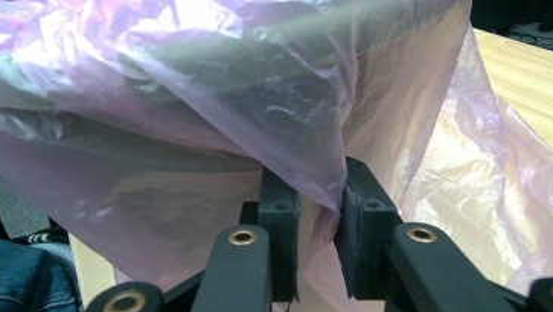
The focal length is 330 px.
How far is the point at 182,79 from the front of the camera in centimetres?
7.2

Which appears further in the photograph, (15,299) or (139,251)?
(15,299)

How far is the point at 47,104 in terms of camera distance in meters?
0.077

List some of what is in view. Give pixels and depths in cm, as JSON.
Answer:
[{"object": "bag", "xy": [189, 67], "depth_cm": 7.2}]

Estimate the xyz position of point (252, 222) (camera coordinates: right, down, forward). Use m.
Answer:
(-0.006, 0.016, 0.081)

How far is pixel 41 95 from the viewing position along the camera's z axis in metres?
0.076

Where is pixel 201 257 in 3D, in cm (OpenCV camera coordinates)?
(-2.8, 3.9, 12.6)

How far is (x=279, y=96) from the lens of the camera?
0.076 meters

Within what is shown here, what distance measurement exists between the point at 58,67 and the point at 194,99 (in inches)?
1.25

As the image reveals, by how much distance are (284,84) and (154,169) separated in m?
0.044

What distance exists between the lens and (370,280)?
0.078 m

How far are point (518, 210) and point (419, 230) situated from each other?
23.7 centimetres

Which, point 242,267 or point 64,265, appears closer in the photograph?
point 242,267

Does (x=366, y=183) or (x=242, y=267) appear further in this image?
(x=366, y=183)

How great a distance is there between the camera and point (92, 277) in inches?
10.00

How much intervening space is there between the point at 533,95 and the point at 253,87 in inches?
16.51

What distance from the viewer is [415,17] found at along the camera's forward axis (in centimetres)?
9.2

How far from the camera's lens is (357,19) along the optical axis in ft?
0.260
